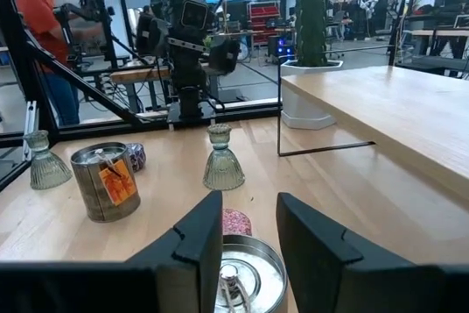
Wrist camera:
Gripper-frame vertical error to the round pink holder located at (236, 222) in mm?
118 millimetres down
Looking at this frame, how far are the fingertips from the blue patterned holder located at (136, 153) in mm?
about 442 millimetres
